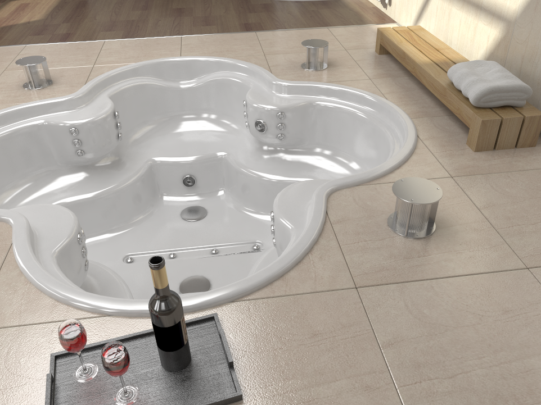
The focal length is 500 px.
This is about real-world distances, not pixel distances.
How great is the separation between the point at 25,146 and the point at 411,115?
1.83 metres

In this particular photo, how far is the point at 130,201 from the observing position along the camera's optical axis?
264 centimetres

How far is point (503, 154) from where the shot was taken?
1.95 metres

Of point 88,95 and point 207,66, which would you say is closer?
point 88,95

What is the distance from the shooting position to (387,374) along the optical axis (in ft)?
3.70

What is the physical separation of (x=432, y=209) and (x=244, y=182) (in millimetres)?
1323

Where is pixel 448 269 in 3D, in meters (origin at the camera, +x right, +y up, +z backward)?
(0.51, -0.19, -1.41)

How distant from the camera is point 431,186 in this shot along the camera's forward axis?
1527 millimetres

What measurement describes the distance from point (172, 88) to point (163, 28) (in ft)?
2.62

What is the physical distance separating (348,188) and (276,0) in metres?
2.90

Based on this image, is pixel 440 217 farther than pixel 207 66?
No

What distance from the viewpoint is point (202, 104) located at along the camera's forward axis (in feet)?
9.91

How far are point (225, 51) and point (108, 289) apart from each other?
1.74 metres

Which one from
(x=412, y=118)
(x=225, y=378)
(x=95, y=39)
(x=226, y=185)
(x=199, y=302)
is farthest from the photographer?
(x=95, y=39)

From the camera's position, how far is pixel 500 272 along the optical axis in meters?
1.40

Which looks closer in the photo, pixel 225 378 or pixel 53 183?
pixel 225 378

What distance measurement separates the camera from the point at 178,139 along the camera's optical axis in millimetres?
2973

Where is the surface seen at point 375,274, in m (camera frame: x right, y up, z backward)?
(0.30, -0.20, -1.40)

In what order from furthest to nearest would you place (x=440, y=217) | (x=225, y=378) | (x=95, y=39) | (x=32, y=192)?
(x=95, y=39) > (x=32, y=192) > (x=440, y=217) > (x=225, y=378)

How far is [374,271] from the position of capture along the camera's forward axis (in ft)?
4.64

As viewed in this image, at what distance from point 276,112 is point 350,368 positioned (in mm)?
1601

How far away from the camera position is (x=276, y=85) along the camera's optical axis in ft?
8.49

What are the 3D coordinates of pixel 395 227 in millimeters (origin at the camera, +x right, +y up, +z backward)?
(394, -80, -1568)
